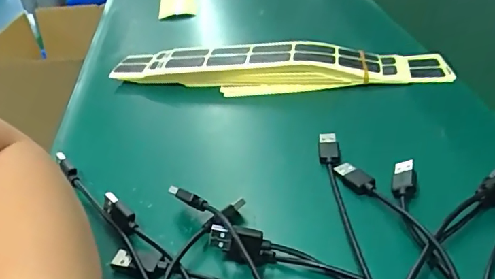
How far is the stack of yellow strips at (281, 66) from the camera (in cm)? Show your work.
Edge pixels: (109, 77), (440, 55)
True size ~ 30.8 cm
Size in the image = sqrt((440 - 109)**2 + (77 - 55)**2) = 332 px
Focal length ~ 490 px
Depth = focal length * true size / size in the image = 490 * 30.8 / 332 = 45.5 cm
